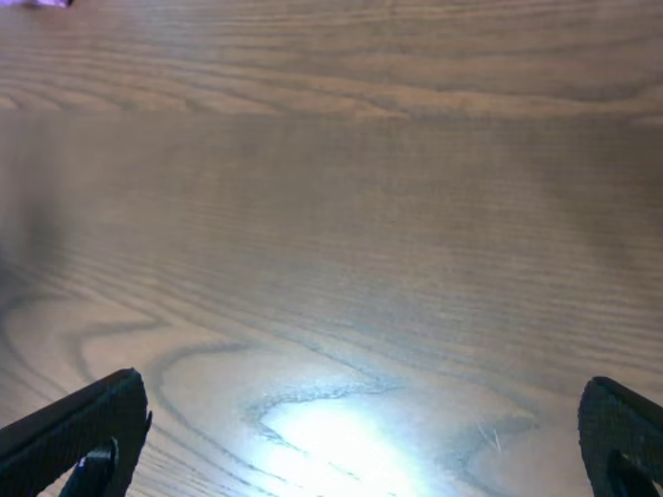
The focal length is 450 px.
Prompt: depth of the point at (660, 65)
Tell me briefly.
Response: It's 24.9 cm away.

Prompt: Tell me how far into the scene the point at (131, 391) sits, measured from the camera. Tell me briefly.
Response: Estimated at 9.3 cm.

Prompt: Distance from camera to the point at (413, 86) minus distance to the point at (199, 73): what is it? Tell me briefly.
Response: My estimate is -8.9 cm.

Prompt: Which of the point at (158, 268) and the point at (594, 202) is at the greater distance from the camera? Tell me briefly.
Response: That would be the point at (158, 268).

